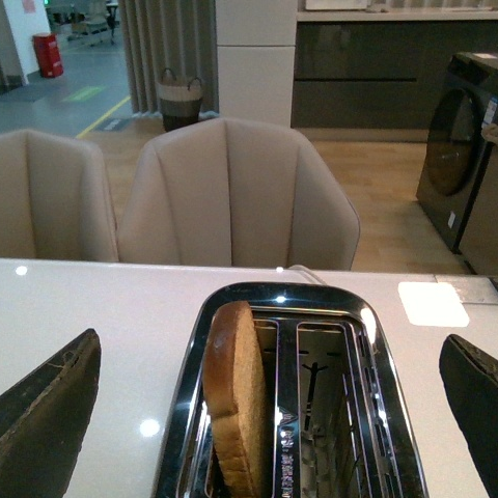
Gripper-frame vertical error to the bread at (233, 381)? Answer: 11.4 cm down
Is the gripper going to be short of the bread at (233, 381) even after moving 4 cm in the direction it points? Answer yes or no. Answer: yes
